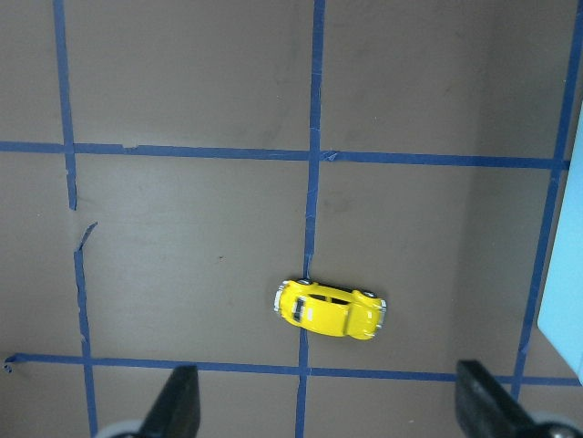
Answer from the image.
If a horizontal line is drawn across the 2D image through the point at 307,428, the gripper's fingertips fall above it.
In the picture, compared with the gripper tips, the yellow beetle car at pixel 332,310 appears higher.
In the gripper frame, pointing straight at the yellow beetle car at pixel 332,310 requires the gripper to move down.
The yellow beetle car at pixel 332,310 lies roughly 270 millimetres from the fingertips.
